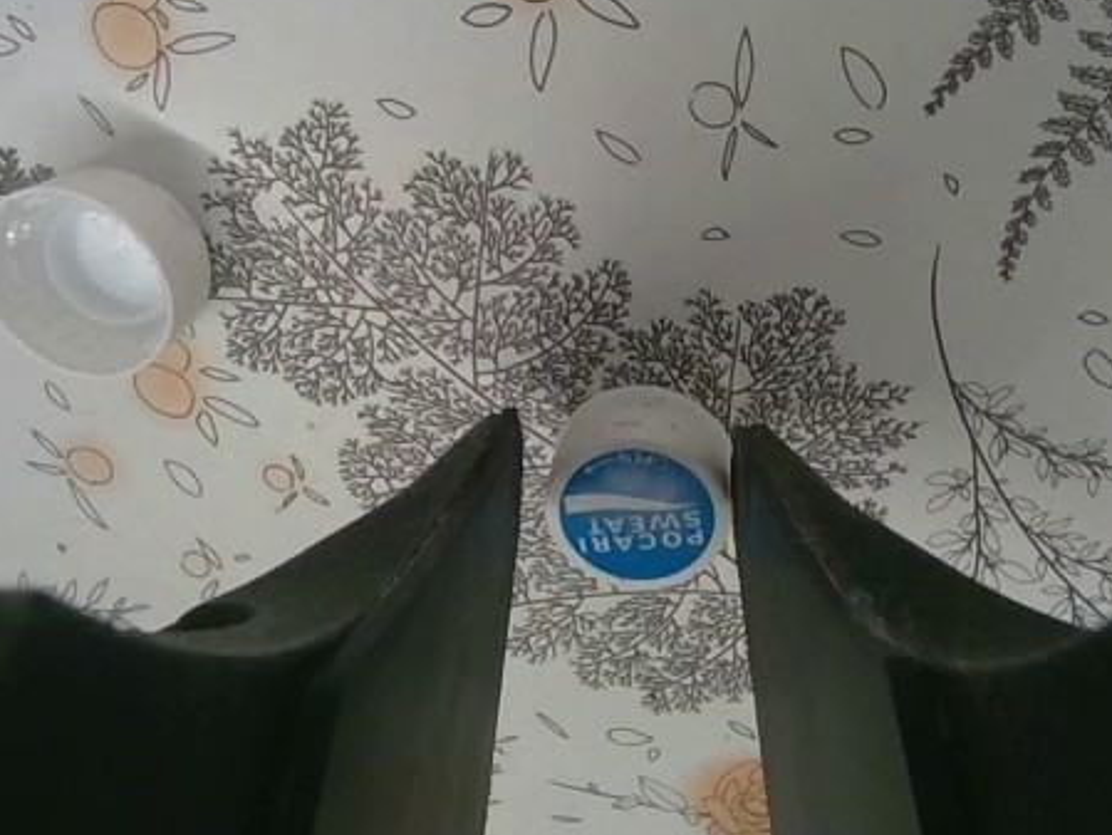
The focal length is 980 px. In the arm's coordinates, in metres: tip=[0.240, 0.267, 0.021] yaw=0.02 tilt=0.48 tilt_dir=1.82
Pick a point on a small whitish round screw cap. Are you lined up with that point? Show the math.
Small whitish round screw cap: at (95, 271)
Where the gripper would land: (625, 441)
Offset right in the picture ≈ -0.087 m
Offset up in the picture ≈ 0.022 m
Picture right, in the arm's axes = (cos(yaw), sin(yaw)) = (cos(0.02), sin(0.02)) = (1.000, 0.020)
Picture up, in the arm's axes = (-sin(yaw), cos(yaw)) = (-0.020, 1.000)
Move = offset right * picture right + offset up * picture up = -0.087 * (1.000, 0.020) + 0.022 * (-0.020, 1.000) = (-0.087, 0.020) m
Target = tip + move = (0.240, 0.267) + (-0.087, 0.020) = (0.153, 0.287) m
Distance to move = sqrt((-0.087)^2 + 0.020^2) = 0.089 m
Lined up (within 0.02 m)? 0.089 >= 0.02, so no
